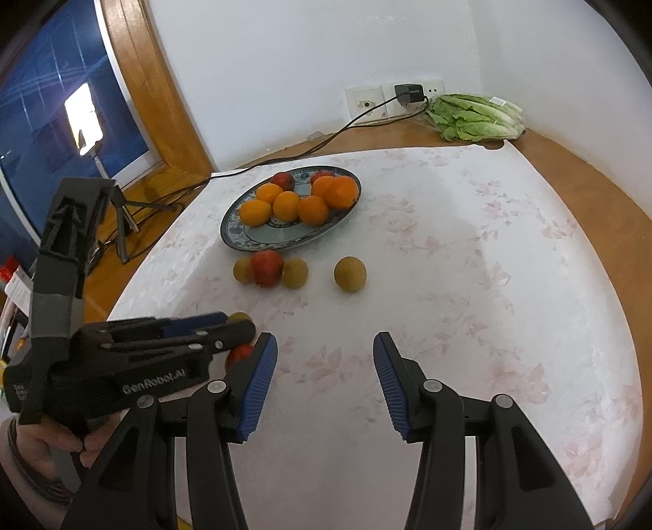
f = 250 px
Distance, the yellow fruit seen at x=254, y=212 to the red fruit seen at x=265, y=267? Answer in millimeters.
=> 98 mm
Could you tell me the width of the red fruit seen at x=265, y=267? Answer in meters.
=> 0.029 m
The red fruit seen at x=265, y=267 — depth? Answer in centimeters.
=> 20.9 cm
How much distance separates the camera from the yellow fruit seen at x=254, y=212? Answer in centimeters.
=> 27.4 cm
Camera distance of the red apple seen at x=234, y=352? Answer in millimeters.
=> 157 mm
